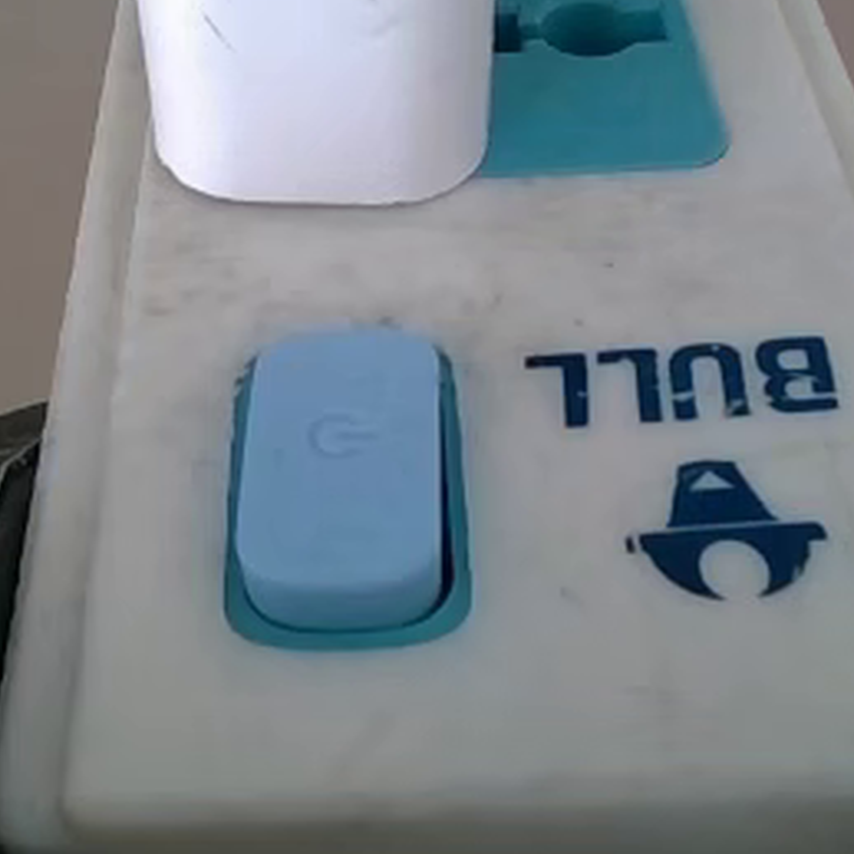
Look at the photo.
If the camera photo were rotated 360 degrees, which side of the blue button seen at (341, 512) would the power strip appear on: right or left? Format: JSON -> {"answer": "right"}
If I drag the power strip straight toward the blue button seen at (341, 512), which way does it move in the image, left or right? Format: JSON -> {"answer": "left"}
